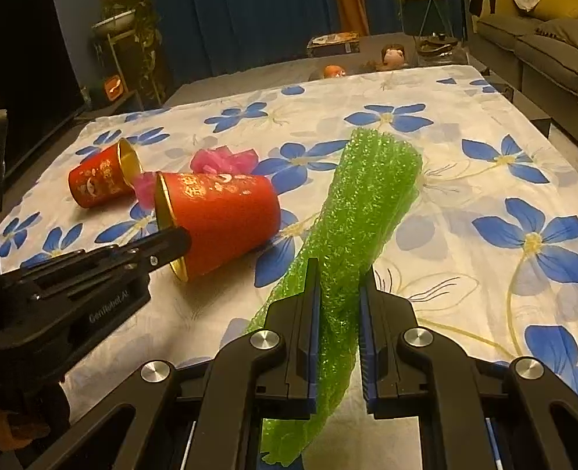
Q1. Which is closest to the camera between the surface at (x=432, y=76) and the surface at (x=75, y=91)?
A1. Of the two, the surface at (x=432, y=76) and the surface at (x=75, y=91), the one nearest the camera is the surface at (x=432, y=76).

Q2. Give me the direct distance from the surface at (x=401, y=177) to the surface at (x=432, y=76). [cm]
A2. The segment joining the surface at (x=401, y=177) and the surface at (x=432, y=76) has a length of 49.4 centimetres.

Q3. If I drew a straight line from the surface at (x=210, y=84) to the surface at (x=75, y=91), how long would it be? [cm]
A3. As the crow flies, the surface at (x=210, y=84) to the surface at (x=75, y=91) is 156.9 centimetres.

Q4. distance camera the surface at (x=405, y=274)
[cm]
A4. The camera sees the surface at (x=405, y=274) at a depth of 23.9 centimetres.

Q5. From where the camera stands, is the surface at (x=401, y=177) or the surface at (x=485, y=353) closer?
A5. The surface at (x=401, y=177) and the surface at (x=485, y=353) differ in depth, and the closer of them is the surface at (x=401, y=177).

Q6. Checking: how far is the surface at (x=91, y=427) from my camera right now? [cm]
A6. The camera is separated from the surface at (x=91, y=427) by 5.6 centimetres.

